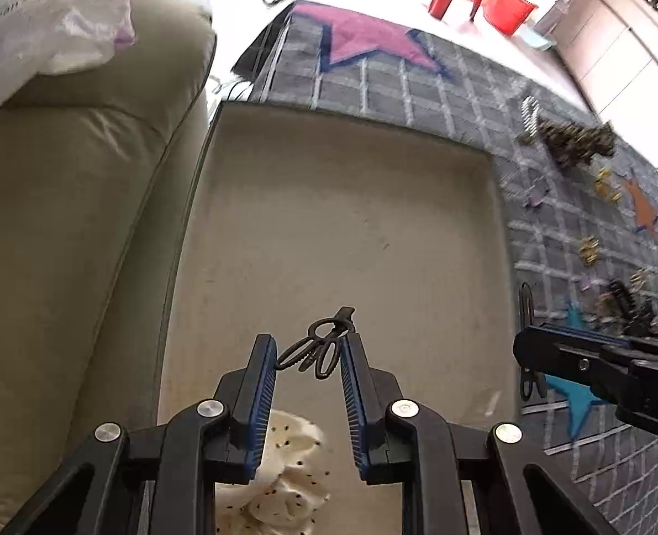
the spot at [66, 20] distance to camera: 0.215 m
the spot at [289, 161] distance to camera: 0.233 m
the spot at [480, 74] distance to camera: 0.347 m
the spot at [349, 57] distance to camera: 0.299 m
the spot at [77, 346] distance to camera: 0.294 m
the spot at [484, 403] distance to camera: 0.205 m
